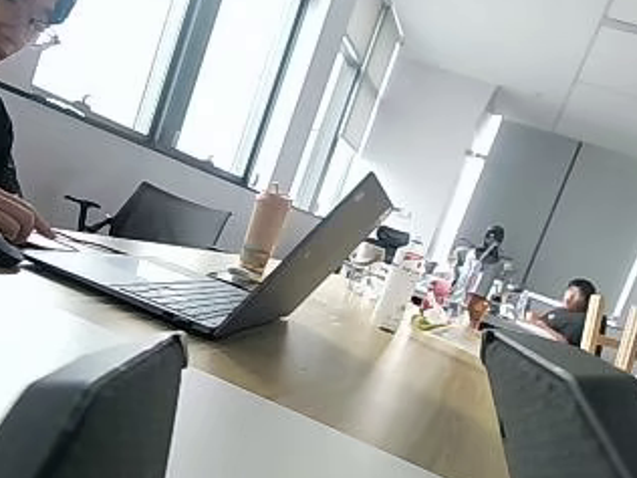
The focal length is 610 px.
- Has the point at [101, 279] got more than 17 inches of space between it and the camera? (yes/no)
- yes
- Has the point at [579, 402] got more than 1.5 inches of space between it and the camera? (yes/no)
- yes
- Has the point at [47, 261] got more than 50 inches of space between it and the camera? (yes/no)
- no
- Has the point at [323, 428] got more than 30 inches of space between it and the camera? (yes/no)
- no
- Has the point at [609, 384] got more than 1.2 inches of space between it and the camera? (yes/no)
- yes
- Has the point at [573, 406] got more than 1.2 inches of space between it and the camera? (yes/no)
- yes
